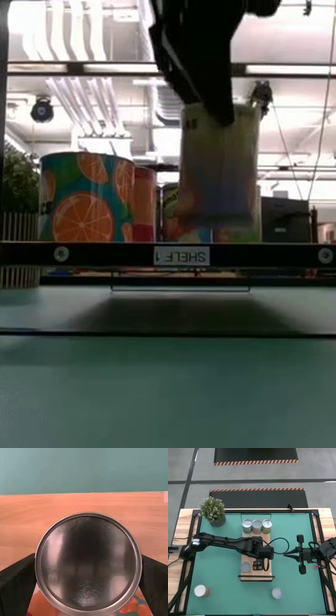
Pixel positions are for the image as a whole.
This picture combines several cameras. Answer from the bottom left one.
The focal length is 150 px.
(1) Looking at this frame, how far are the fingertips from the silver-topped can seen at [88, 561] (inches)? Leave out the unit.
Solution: 0.5
